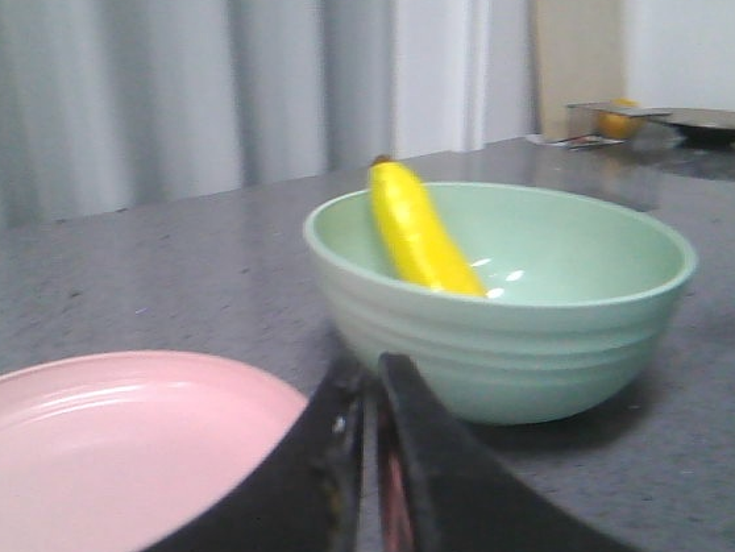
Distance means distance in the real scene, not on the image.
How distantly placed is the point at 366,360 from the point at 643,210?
1.744 ft

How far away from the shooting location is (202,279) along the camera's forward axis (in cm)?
49.9

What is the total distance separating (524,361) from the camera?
27.4 cm

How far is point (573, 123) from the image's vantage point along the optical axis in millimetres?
1042

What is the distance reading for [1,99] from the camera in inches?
23.67

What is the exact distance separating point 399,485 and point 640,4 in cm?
123.2

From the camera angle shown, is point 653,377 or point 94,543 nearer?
point 94,543

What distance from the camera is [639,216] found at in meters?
0.372

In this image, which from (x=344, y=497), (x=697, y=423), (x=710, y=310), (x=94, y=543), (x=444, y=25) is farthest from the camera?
(x=444, y=25)

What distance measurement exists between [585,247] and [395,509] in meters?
0.349

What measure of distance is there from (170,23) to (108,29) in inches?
2.50

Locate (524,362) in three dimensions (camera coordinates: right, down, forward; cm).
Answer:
(6.6, 3.6, 27.5)

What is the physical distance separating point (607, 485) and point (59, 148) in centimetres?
58.6

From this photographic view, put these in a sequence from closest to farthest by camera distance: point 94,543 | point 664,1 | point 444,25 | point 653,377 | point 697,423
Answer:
point 94,543
point 697,423
point 653,377
point 444,25
point 664,1

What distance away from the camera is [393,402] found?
3.71 inches

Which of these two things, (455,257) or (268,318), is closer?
(455,257)

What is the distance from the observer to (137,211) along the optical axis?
634 mm

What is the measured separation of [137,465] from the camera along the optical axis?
0.970 ft

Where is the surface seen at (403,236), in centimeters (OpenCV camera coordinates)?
(2.2, -2.4, 38.8)

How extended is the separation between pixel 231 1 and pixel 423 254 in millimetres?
464

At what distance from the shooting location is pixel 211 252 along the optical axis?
1.804ft

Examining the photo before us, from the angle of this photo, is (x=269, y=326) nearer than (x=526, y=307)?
No

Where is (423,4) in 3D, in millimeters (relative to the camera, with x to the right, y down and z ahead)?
(74, -361, 854)
